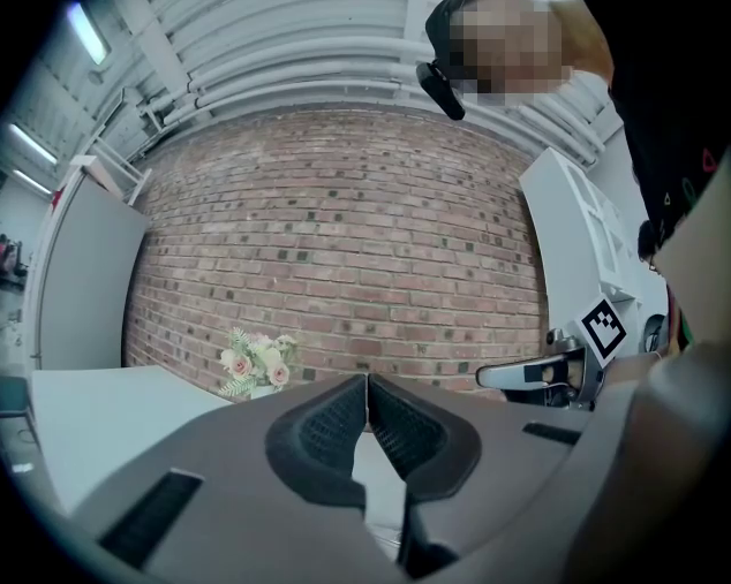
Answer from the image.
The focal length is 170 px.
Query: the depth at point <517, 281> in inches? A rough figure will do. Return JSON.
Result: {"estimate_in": 25}
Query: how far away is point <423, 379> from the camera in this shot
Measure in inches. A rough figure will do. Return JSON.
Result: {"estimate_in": 22}
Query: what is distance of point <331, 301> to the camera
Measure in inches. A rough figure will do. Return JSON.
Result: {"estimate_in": 24}
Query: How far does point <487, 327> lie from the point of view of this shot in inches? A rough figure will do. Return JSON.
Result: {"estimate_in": 24}
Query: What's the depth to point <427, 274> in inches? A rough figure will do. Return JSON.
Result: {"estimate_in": 25}
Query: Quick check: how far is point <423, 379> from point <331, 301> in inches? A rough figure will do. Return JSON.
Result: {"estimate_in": 17}
